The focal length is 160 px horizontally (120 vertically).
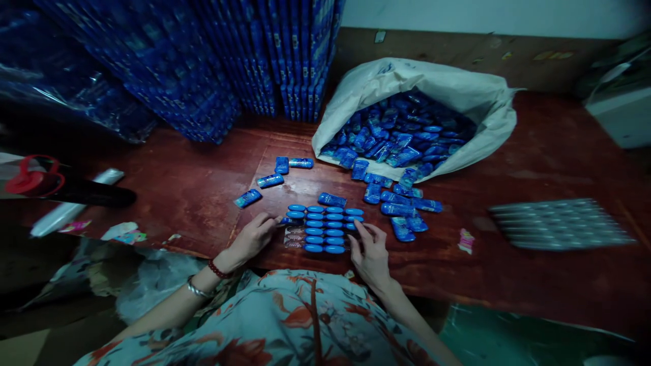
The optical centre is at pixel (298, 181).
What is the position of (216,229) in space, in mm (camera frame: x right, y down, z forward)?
(-202, 156, 395)

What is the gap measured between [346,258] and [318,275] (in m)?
0.082

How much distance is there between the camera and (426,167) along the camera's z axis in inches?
16.33

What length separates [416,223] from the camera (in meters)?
0.374

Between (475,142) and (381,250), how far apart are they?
0.374m

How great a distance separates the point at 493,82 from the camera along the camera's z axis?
0.311m

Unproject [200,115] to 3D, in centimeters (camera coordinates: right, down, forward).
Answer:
(-24.3, -21.8, 39.6)

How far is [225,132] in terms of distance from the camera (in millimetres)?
507

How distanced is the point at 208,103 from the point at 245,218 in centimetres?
40.0

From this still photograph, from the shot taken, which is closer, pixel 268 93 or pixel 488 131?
pixel 488 131

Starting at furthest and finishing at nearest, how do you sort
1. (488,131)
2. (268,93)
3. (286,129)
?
1. (286,129)
2. (268,93)
3. (488,131)

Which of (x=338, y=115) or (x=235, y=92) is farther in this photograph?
(x=235, y=92)

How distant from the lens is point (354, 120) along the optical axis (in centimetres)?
45.3

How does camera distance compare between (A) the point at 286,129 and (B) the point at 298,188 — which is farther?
(A) the point at 286,129

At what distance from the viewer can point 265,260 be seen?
1.196 ft

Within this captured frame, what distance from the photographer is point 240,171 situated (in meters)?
0.464

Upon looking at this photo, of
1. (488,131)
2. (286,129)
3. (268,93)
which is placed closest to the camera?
(488,131)

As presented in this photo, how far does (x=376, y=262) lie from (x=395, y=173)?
0.297 meters

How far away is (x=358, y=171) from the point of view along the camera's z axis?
1.407ft

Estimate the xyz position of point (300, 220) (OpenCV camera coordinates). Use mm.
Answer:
(4, 117, 363)

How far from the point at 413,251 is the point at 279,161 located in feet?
1.446

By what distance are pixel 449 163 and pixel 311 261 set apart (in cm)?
44.2

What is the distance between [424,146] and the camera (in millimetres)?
432
